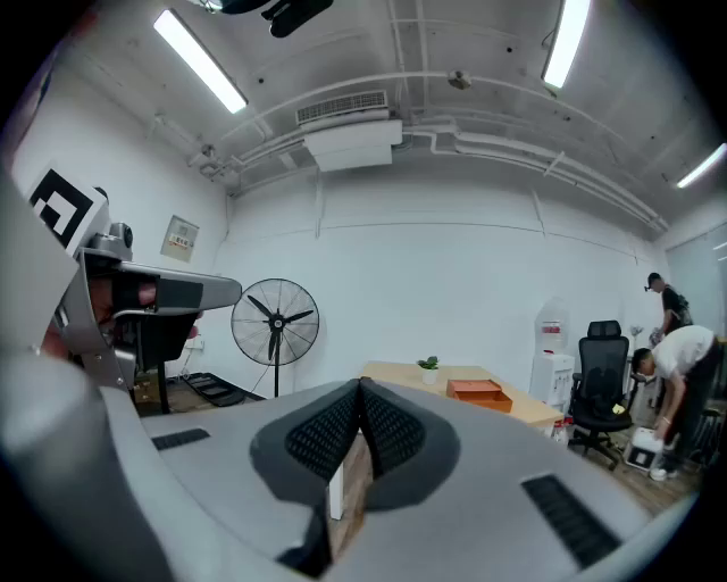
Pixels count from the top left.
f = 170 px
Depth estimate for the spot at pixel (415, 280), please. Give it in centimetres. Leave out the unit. 151.5
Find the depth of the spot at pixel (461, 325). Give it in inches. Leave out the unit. 53.8
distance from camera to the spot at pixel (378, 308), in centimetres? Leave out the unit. 154.0
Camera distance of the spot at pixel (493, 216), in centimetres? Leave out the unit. 144.5
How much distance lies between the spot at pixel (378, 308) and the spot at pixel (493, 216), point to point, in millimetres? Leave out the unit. 1532
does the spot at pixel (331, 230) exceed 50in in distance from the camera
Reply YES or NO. YES
